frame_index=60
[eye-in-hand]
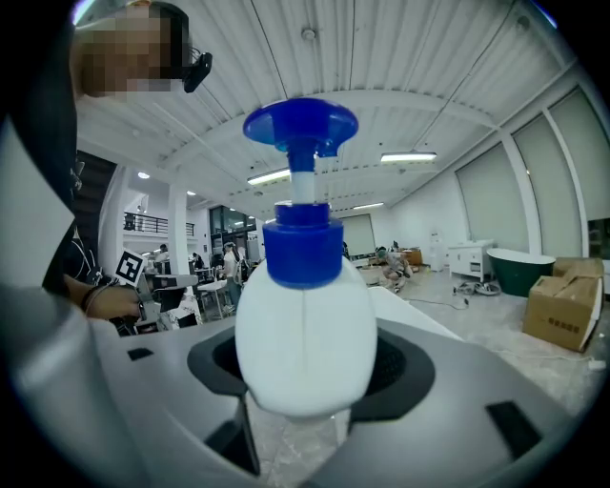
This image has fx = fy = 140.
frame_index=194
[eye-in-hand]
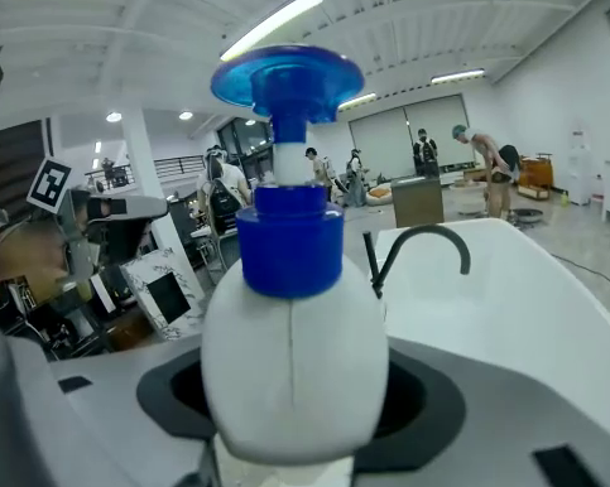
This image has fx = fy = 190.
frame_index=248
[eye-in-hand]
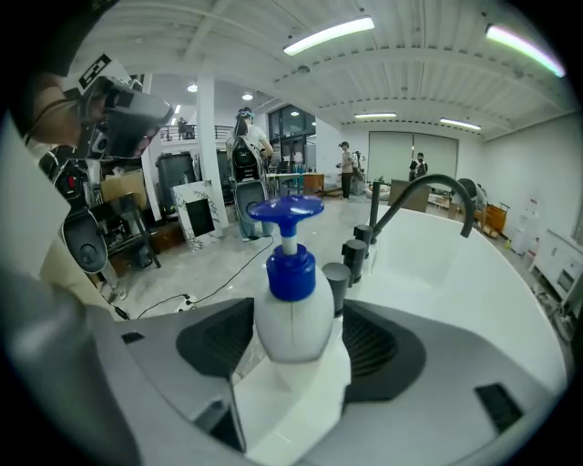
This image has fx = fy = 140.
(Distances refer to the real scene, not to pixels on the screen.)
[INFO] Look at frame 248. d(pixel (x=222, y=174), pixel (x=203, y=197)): 1.0 m.
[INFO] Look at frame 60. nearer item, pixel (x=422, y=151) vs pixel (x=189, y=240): Pixel (x=422, y=151).
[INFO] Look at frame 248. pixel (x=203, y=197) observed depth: 1.5 m.
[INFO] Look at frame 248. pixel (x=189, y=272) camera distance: 1.2 m.
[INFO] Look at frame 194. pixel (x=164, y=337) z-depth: 1.4 m.
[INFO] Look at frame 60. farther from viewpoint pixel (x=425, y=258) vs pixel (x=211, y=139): Pixel (x=425, y=258).
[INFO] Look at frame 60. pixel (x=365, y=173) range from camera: 3.0 m.
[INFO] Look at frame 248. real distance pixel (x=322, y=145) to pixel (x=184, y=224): 6.7 m.
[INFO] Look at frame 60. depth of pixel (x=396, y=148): 2.3 m.
